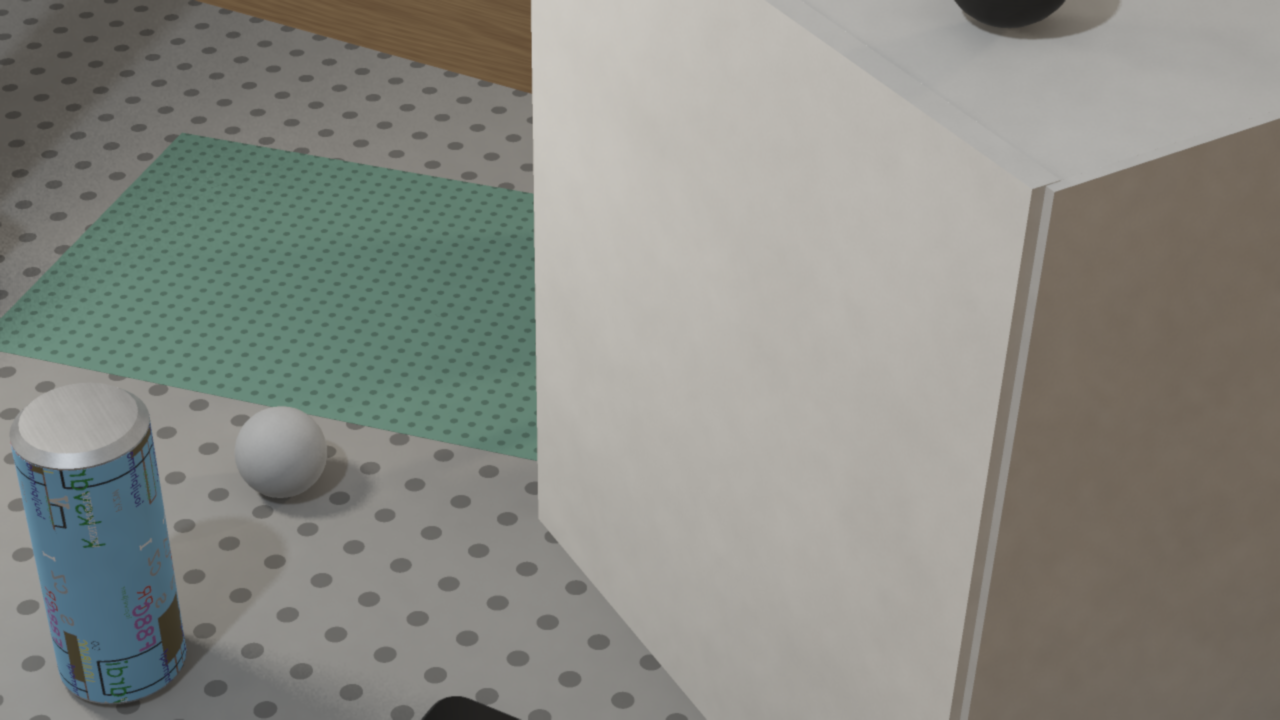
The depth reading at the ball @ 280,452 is 92.0 cm.
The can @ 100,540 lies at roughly 78.1 cm from the camera.
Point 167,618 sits 82.7 cm from the camera.
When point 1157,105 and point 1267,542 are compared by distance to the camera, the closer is point 1157,105.
